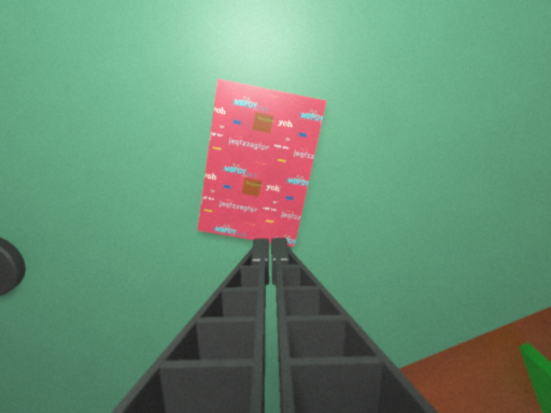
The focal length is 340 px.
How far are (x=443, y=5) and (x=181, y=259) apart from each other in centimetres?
47.4

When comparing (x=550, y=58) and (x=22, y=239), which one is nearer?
(x=550, y=58)

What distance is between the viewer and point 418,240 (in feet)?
1.610

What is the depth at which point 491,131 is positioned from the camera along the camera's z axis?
0.450 m

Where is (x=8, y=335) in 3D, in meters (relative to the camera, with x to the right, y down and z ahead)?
(-0.413, 0.199, 0.522)

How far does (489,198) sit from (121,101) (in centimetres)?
51.4

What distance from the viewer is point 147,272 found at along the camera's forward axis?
497 mm

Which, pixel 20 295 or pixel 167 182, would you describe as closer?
pixel 167 182

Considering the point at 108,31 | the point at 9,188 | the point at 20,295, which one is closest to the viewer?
the point at 108,31

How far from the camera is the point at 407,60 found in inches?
16.69

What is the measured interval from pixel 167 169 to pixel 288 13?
0.249 metres

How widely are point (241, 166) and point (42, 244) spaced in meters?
0.311

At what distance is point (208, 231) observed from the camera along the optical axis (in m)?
0.464

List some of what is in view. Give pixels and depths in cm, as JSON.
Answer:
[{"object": "book", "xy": [258, 161], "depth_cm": 43.9}]

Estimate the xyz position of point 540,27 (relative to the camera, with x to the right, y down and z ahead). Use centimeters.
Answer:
(32.6, -22.0, 41.6)

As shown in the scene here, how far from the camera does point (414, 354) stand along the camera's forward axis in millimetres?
545

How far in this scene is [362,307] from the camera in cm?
51.9

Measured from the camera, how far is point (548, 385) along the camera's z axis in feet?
4.970
